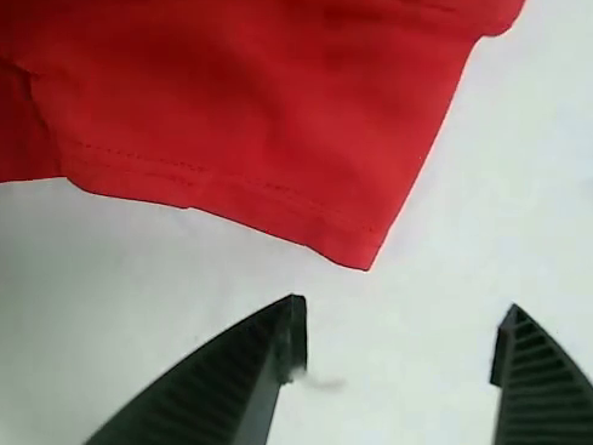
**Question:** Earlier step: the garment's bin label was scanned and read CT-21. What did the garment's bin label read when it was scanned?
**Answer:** The bin label read CT-21.

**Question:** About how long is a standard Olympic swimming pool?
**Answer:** 50 metres

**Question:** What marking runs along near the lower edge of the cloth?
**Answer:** A line of stitching runs along it, like a hem.

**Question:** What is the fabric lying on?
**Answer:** A plain white surface

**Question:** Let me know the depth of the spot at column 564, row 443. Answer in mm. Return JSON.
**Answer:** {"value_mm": 82}

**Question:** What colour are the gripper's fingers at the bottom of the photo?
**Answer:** Black

